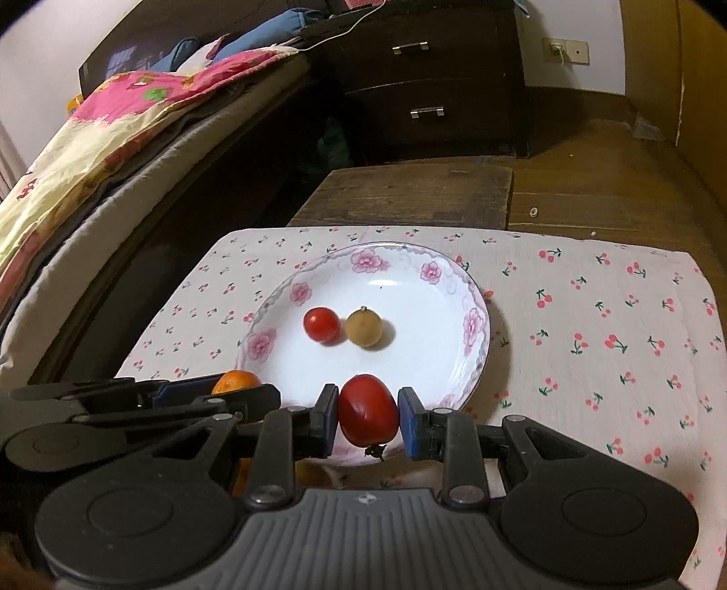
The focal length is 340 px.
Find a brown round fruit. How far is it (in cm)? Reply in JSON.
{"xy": [364, 328], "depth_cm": 24.5}
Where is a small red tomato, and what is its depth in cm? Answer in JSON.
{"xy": [321, 324], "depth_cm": 25.8}
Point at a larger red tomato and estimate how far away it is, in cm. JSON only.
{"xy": [367, 415], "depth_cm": 12.9}
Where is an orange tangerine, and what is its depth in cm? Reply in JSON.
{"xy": [236, 379], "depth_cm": 18.1}
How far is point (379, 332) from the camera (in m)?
0.248
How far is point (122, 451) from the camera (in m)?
0.077
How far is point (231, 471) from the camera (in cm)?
7.6
